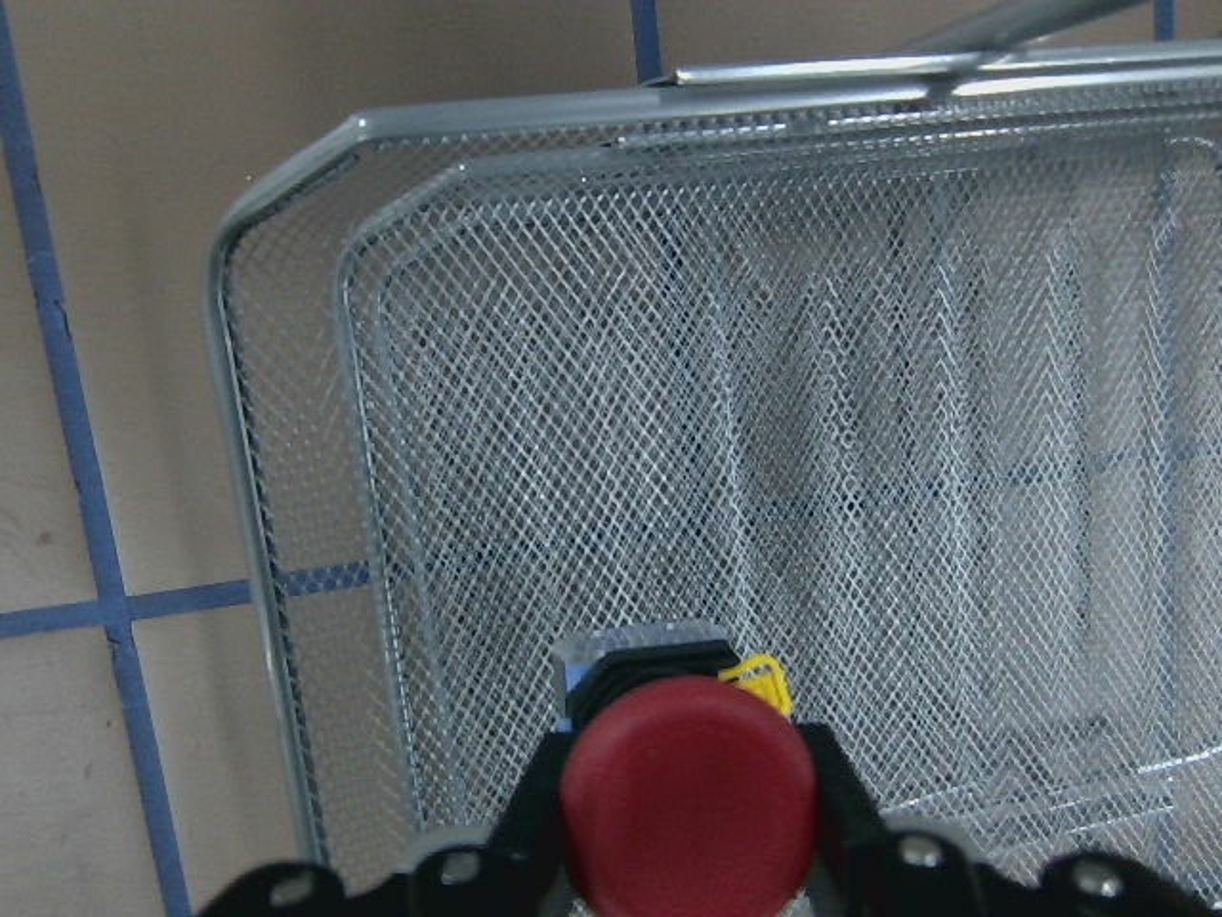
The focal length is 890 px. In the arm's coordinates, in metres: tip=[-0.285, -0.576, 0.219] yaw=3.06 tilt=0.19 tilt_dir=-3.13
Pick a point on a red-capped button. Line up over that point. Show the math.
Red-capped button: at (688, 791)
Where the gripper would land: (680, 778)
Error right in the picture ~ -0.005 m
Error up in the picture ~ 0.010 m
Picture right, in the arm's axes = (cos(yaw), sin(yaw)) = (cos(3.06), sin(3.06)) = (-0.997, 0.082)
Picture up, in the arm's axes = (-sin(yaw), cos(yaw)) = (-0.082, -0.997)
Move = error right * picture right + error up * picture up = -0.005 * (-0.997, 0.082) + 0.010 * (-0.082, -0.997) = (0.004, -0.010) m
Goal = tip + move = (-0.285, -0.576) + (0.004, -0.010) = (-0.281, -0.586) m
Length of the move = sqrt(0.004**2 + (-0.010)**2) = 0.011 m
Already lined up (within 0.02 m)? 0.011 < 0.02, so yes
